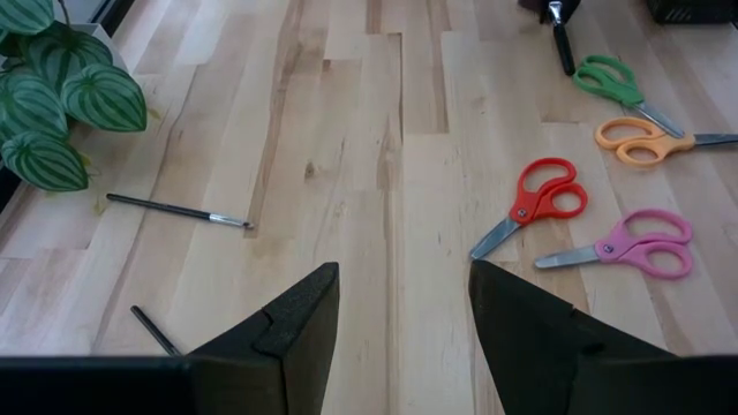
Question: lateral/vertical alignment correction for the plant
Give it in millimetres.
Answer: 268 mm left and 52 mm up.

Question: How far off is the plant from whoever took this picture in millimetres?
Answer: 307 mm.

